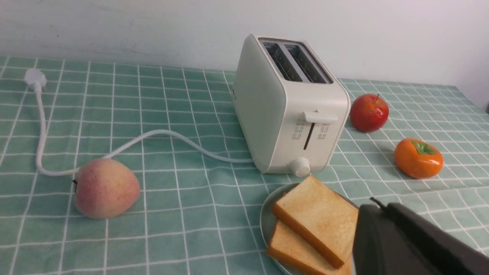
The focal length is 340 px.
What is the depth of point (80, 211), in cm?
41.5
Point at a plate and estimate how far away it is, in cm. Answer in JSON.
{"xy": [267, 217], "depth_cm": 49.9}
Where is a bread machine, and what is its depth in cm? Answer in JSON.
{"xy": [291, 98], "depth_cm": 48.9}
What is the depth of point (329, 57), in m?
0.898
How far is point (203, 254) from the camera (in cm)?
44.4
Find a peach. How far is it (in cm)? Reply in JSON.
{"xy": [107, 189], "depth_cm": 41.7}
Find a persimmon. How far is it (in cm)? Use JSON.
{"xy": [418, 157], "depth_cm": 62.6}
